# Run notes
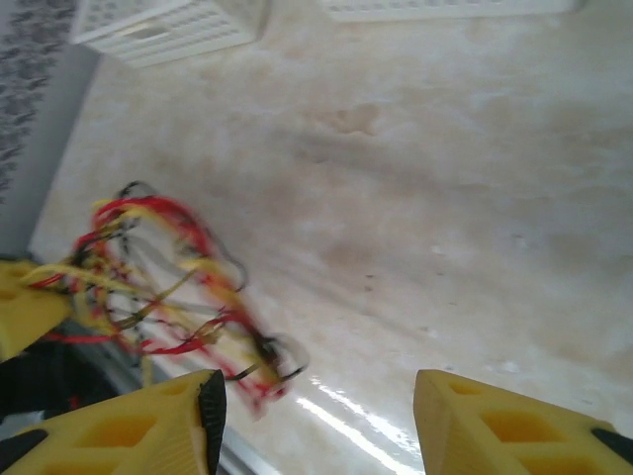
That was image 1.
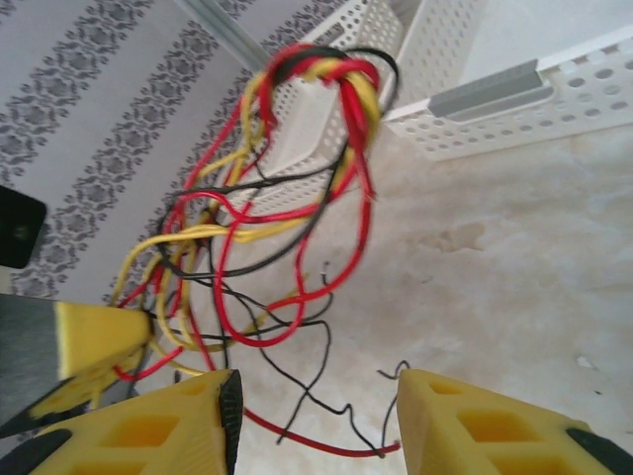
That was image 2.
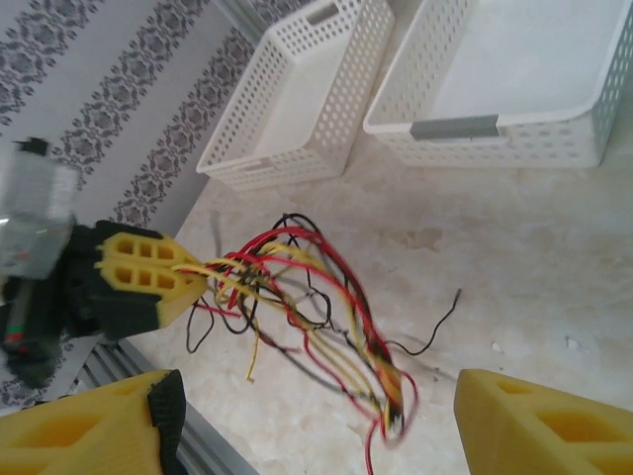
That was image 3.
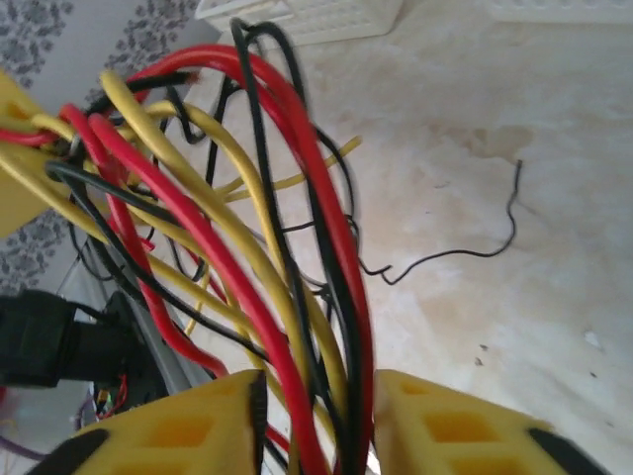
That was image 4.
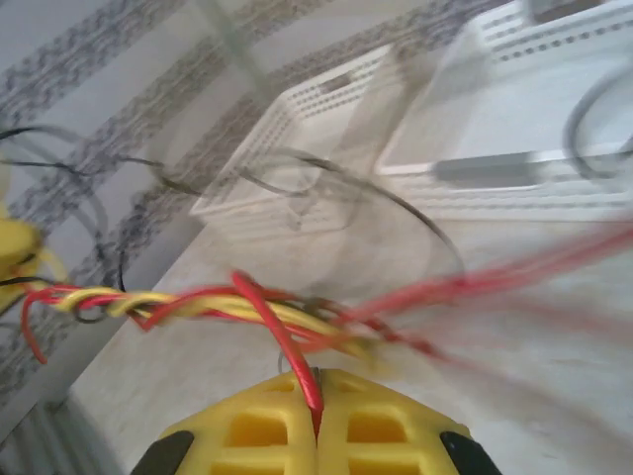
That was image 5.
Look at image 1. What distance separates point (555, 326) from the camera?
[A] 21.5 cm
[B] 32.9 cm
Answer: A
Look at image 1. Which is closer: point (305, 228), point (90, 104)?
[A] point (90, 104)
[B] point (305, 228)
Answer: B
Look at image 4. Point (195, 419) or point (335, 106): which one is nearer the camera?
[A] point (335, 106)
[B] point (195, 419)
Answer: B
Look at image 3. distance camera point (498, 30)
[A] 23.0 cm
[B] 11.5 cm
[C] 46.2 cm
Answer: C
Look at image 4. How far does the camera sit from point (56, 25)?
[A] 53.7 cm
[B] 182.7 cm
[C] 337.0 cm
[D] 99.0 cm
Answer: A
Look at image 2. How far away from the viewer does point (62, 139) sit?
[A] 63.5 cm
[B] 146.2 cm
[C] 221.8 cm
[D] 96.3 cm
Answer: A
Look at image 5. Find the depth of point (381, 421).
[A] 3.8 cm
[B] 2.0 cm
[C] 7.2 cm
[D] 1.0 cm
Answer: C
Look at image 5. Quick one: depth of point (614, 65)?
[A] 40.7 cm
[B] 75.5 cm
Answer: A
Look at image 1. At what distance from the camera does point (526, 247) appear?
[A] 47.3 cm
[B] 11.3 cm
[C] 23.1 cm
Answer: C
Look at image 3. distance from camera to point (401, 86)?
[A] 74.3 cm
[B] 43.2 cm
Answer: B
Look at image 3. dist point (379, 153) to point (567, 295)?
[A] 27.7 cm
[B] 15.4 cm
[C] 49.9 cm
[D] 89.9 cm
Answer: A
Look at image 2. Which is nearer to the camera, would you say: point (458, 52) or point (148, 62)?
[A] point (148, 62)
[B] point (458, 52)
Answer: B
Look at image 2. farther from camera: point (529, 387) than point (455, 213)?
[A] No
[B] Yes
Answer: A
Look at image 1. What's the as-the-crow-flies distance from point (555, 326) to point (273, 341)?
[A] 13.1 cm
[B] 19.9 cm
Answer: B
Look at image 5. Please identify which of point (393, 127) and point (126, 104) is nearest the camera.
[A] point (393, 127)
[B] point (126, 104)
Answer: A
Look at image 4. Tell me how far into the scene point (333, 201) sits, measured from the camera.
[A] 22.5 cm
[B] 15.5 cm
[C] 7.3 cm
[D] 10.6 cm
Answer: C
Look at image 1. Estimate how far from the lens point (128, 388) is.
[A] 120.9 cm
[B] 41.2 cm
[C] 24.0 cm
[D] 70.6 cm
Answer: B
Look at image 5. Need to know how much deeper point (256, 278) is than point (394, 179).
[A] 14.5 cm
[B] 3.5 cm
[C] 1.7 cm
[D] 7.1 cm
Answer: A
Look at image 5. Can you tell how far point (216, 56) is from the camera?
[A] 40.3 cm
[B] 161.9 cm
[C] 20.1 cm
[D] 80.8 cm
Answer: D
